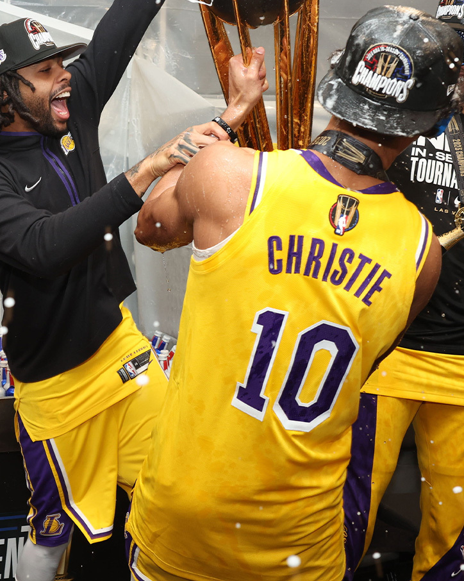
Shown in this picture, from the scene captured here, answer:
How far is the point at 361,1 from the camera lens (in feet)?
10.4

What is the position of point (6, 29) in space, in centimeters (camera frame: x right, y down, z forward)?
(-70, -81, 212)

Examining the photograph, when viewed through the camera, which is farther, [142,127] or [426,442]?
[142,127]

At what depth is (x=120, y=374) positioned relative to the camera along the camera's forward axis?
7.35 feet

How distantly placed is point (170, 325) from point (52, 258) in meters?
1.52

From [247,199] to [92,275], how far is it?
37.3 inches

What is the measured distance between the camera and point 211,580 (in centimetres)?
168

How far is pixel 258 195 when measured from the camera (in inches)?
54.0

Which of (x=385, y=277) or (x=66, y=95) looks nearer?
(x=385, y=277)

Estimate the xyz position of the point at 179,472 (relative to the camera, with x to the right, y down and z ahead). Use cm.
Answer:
(-12, 41, 157)

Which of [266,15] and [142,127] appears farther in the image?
[142,127]

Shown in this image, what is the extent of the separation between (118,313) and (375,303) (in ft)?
3.47

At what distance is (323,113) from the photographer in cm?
316

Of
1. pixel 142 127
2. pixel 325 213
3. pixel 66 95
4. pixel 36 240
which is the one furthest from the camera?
pixel 142 127

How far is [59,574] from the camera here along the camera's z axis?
103 inches

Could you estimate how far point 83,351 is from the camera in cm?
217

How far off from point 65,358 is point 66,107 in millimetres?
809

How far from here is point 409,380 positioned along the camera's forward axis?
7.50ft

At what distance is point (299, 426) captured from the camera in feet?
4.97

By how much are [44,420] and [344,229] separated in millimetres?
1244

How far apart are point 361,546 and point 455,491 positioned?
1.19ft

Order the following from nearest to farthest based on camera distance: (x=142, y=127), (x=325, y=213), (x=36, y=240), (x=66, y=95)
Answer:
(x=325, y=213)
(x=36, y=240)
(x=66, y=95)
(x=142, y=127)

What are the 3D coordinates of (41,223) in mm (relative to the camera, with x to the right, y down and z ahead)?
(-503, -177, 1831)
